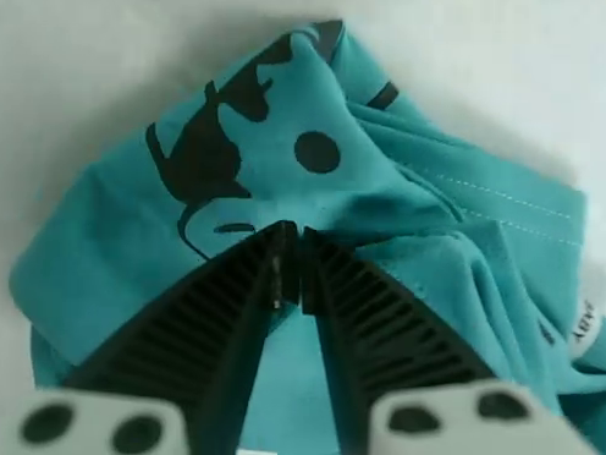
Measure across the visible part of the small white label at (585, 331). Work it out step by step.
Real span ≈ 1.6 cm
Edge pixels: (579, 357), (592, 303)
Apparent span = √((592 - 579)² + (357 - 303)²) = 56 px
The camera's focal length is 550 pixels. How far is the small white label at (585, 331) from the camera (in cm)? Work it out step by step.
Depth = focal length · real span / apparent span = 550 · 1.6 / 56 = 15.7 cm
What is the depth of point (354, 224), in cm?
14.3
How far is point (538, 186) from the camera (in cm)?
15.7
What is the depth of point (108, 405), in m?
0.073
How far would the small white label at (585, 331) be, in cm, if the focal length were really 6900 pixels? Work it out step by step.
Depth = focal length · real span / apparent span = 6900 · 1.6 / 56 = 197.1 cm
